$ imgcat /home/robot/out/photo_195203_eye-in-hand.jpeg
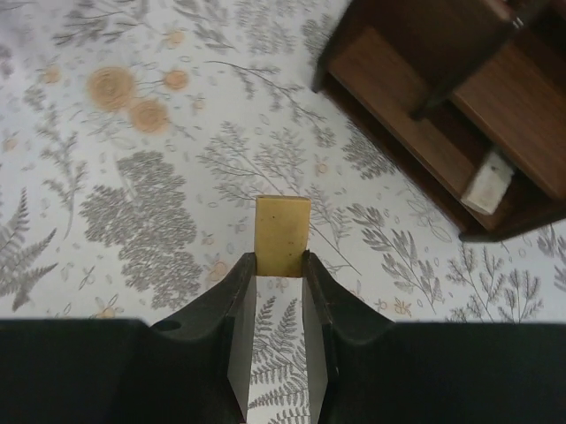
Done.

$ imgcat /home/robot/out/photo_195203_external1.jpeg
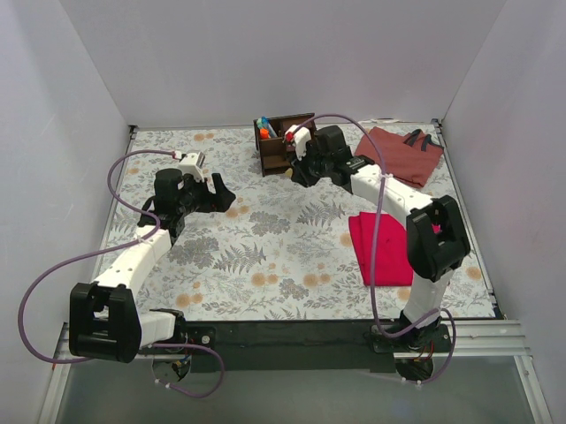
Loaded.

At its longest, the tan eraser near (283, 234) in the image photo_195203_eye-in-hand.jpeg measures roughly 3 cm.
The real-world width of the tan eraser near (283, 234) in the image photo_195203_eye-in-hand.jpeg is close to 2 cm.
